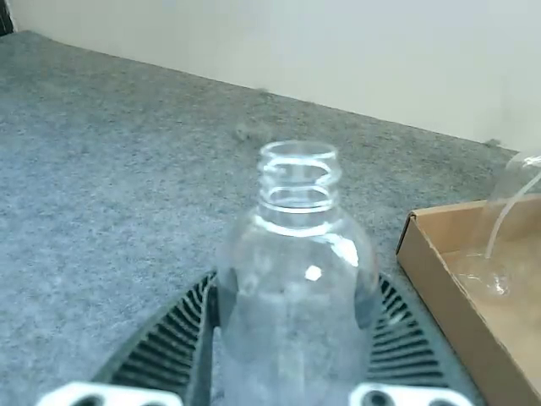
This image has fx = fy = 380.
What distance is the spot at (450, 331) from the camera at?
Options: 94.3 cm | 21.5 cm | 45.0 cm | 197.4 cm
21.5 cm
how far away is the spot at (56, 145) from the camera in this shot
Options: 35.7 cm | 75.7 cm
35.7 cm
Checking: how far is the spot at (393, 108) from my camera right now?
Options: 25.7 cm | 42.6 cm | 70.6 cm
42.6 cm
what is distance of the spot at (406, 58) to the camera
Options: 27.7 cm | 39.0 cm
39.0 cm
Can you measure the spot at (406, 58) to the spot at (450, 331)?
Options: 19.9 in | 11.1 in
11.1 in
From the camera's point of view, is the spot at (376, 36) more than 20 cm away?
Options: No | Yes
Yes
